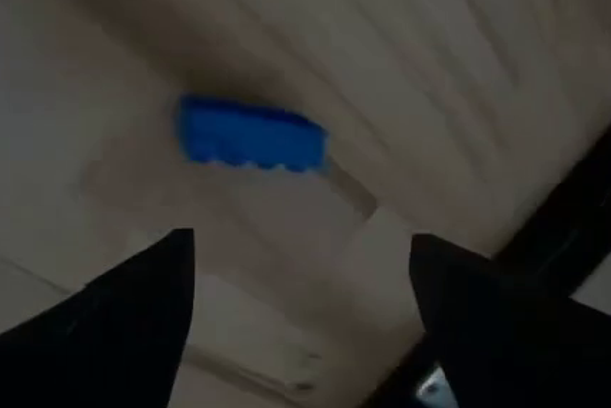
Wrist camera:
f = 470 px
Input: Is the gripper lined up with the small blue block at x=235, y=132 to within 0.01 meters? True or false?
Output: False.
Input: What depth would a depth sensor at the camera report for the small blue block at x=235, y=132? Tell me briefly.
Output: From the viewpoint of this photo, the small blue block at x=235, y=132 is 0.199 meters away.
